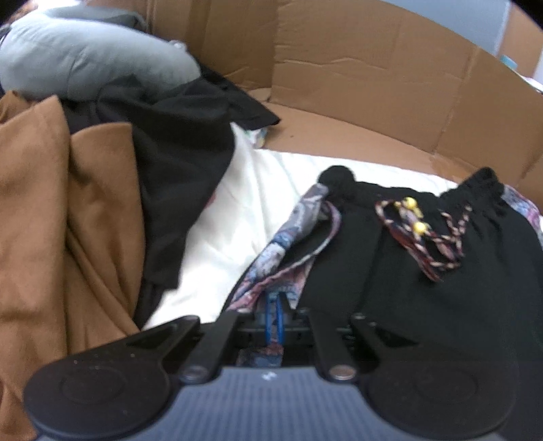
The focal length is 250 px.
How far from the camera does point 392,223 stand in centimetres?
18.5

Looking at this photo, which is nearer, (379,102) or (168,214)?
(168,214)

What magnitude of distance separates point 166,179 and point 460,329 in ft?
0.80

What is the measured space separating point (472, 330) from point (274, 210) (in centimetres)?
20.0

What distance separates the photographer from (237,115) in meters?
0.28

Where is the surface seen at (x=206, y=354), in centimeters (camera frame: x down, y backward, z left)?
(3.5, -6.7, 1.8)

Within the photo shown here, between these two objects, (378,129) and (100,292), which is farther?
(378,129)

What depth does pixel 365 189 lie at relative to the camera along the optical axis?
21.2 centimetres

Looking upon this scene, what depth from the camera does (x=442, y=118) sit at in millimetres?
291

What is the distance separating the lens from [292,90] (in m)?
0.35

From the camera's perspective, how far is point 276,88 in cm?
35.8

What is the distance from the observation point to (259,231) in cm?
19.5

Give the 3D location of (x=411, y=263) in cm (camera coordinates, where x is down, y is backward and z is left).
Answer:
(2.1, -17.7, -11.4)

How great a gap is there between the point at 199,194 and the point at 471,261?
23.7 cm

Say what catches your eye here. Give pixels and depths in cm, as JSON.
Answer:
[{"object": "white sheet", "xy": [238, 220], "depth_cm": 19.5}, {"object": "black garment", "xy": [424, 288], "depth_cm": 16.7}, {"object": "grey pillow", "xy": [85, 64], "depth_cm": 12.0}, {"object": "braided drawstring", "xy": [434, 244], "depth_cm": 17.8}]

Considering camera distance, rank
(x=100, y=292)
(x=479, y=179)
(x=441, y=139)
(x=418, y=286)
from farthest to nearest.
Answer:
(x=441, y=139) > (x=479, y=179) > (x=418, y=286) > (x=100, y=292)

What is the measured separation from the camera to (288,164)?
25.5cm

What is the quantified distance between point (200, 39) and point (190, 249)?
336mm
